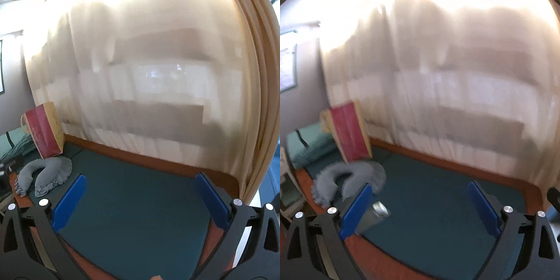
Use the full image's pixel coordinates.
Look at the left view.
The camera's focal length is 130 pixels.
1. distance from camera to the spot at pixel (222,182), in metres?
Around 0.509 m
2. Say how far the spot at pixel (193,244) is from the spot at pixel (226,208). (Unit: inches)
Around 15.2 in
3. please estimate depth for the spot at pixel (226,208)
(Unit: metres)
Around 0.062 m
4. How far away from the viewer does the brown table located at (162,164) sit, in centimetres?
Around 66.6 cm
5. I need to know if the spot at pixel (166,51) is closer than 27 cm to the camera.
Nope
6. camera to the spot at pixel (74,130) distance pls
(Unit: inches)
Around 38.8 in
